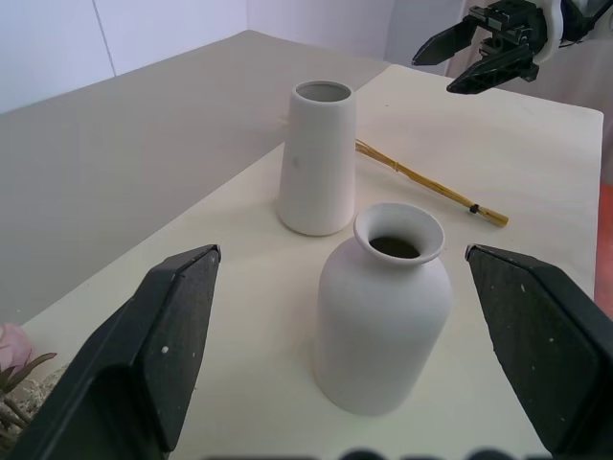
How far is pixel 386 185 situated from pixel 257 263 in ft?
0.62

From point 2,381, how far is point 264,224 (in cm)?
24.6

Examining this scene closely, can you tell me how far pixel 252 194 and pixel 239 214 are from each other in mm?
37

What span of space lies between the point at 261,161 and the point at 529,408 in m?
0.45

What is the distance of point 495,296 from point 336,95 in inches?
11.19

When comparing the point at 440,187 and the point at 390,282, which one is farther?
the point at 440,187

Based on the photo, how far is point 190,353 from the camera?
0.08 metres

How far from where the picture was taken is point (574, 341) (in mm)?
63

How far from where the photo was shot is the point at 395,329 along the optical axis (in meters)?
0.20

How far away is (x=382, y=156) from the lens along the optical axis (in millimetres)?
481

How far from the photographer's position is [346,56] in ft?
2.74

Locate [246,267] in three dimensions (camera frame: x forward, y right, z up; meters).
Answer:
(0.355, -0.056, -0.034)

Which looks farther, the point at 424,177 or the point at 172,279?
the point at 424,177

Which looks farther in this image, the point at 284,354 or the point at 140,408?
the point at 284,354

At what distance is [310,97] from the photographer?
1.113 feet

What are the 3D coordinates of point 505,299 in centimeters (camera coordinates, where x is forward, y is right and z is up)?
(8.5, 4.5, -1.5)

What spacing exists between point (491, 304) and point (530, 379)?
0.02m

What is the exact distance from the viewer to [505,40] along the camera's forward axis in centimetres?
33.0

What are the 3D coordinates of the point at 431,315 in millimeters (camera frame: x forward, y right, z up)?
(201, 66, -45)

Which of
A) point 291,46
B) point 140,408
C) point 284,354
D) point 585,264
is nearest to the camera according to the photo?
point 140,408

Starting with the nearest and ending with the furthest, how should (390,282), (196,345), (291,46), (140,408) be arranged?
(140,408) → (196,345) → (390,282) → (291,46)

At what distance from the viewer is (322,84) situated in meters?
0.34

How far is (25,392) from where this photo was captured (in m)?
0.23
